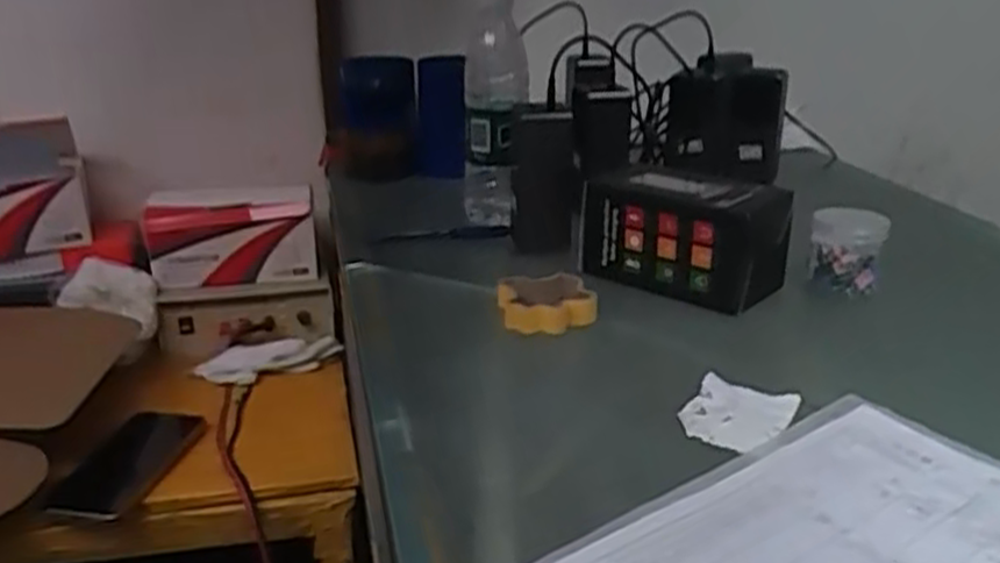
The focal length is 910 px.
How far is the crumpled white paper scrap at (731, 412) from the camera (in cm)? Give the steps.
Endpoints: (687, 402), (787, 427)
True size ≈ 6.4 cm
Size in pixels = √((787 − 687)² + (427 − 402)²) = 103 px
Depth = focal length × true size ÷ size in pixels = 910 × 6.4 ÷ 103 = 56.5 cm
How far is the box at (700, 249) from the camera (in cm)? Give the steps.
Endpoints: (582, 222), (787, 256)
True size ≈ 17.4 cm
Size in pixels = √((787 − 582)² + (256 − 222)²) = 208 px
Depth = focal length × true size ÷ size in pixels = 910 × 17.4 ÷ 208 = 76.1 cm
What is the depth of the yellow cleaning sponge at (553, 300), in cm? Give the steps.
Endpoints: (498, 306), (597, 298)
True size ≈ 7.7 cm
Size in pixels = √((597 − 498)² + (306 − 298)²) = 99 px
Depth = focal length × true size ÷ size in pixels = 910 × 7.7 ÷ 99 = 70.8 cm
